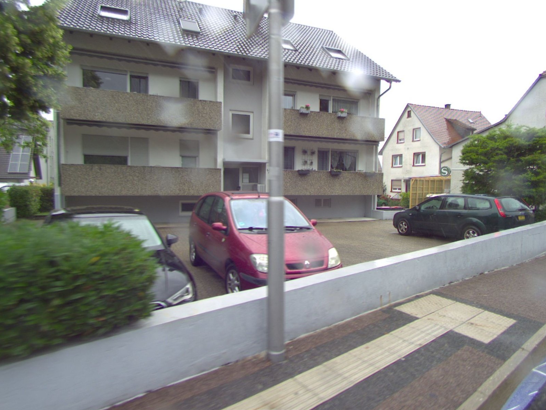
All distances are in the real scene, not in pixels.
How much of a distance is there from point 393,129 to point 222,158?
1153 inches

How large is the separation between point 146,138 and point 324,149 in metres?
9.09

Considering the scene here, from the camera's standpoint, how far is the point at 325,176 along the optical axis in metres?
16.8

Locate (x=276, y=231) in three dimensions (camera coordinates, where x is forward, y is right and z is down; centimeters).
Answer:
(533, 6, 40)

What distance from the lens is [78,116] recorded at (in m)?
12.6

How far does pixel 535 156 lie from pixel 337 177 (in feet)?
26.7

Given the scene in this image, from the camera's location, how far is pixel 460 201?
1082 cm

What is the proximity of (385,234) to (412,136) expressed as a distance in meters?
28.3

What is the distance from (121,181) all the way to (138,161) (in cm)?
199

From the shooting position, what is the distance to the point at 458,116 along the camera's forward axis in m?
38.2

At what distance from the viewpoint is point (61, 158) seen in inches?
524

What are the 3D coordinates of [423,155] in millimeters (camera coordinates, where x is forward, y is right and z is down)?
(38316, 16847, -5342)

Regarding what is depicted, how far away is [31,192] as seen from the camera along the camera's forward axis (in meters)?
23.7

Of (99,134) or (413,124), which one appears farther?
(413,124)

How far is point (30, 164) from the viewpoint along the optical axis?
43.9 m

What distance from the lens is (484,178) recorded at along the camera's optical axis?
39.6 ft

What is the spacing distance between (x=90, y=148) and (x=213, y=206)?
1063 centimetres

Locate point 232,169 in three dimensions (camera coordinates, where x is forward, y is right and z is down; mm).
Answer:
(16600, -1999, -1668)

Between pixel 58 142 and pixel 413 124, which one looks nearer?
pixel 58 142

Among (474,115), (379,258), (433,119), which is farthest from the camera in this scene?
(474,115)

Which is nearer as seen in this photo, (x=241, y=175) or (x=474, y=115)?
(x=241, y=175)

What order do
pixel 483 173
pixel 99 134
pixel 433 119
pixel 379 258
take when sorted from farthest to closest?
pixel 433 119, pixel 99 134, pixel 483 173, pixel 379 258

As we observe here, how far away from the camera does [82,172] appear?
502 inches
